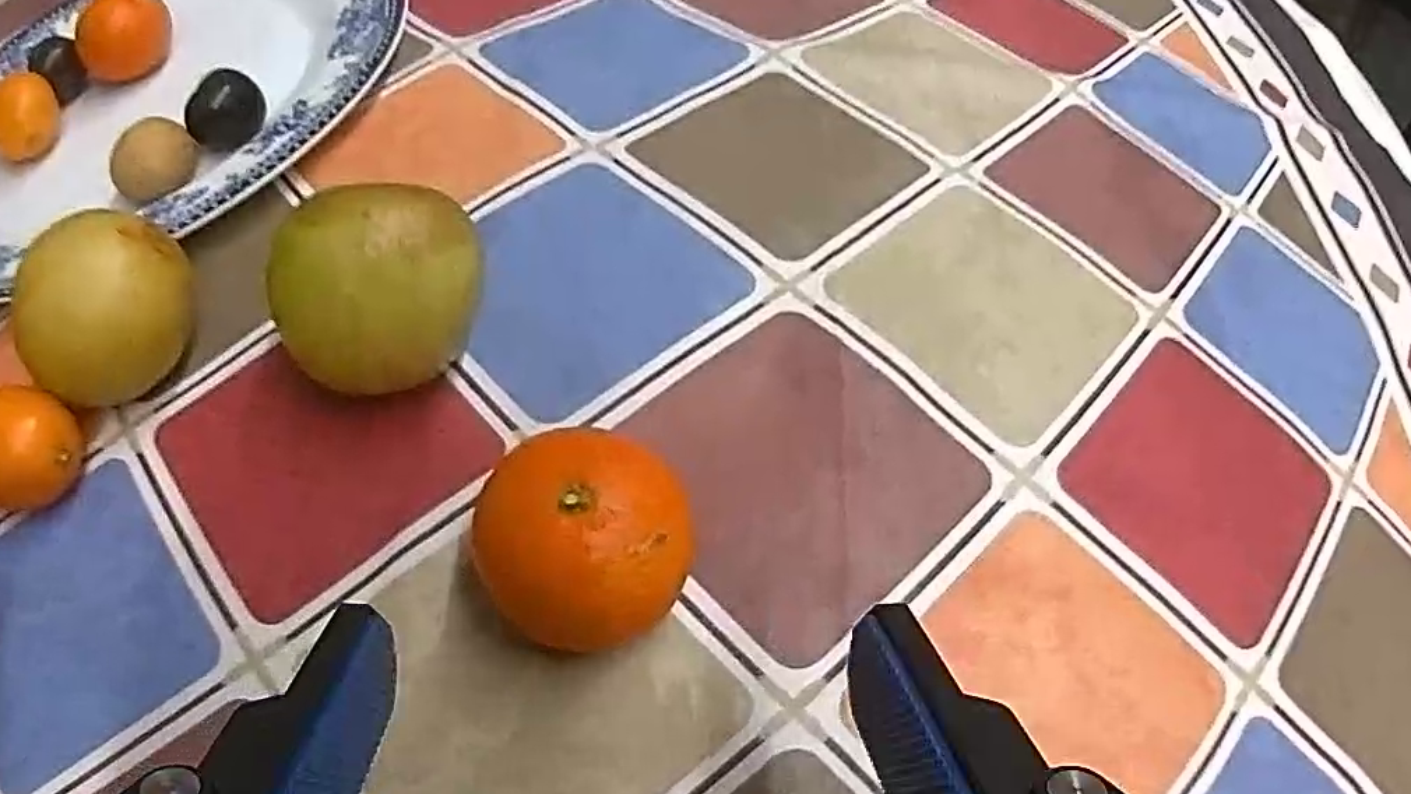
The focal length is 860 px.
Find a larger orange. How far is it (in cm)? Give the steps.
Position in the image: (581, 536)
Edges: (471, 519), (693, 564)
Span in the image = sqrt((693 - 471)**2 + (564 - 519)**2) = 227 px
Real span ~ 4.0 cm
Depth = focal length * real span / span in the image = 860 * 4.0 / 227 = 15.2 cm
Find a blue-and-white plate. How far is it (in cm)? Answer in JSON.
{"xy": [316, 38], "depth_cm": 28.2}
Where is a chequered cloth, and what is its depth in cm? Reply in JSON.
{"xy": [816, 208], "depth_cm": 23.0}
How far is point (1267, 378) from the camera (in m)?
0.195
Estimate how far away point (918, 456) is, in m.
0.185
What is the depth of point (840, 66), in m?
0.271
